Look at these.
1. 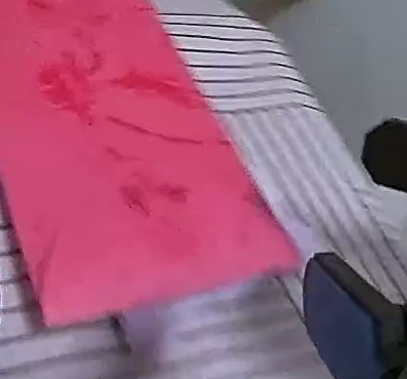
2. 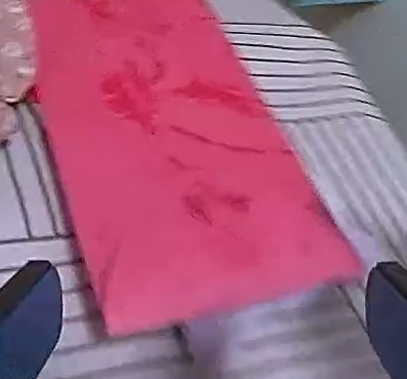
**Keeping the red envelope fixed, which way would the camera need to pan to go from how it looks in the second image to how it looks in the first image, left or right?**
right

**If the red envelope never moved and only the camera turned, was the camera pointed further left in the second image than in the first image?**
yes

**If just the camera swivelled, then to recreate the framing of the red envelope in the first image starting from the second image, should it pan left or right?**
right

